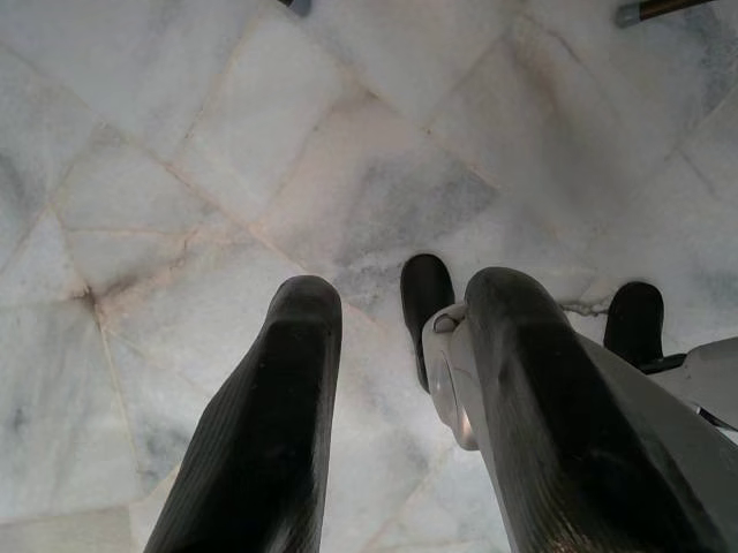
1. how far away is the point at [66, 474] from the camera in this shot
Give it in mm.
roughly 693 millimetres
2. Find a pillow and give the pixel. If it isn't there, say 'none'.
none
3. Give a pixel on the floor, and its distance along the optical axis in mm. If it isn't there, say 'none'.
[173, 138], 648 millimetres
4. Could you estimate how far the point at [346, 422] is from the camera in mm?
roughly 670 millimetres
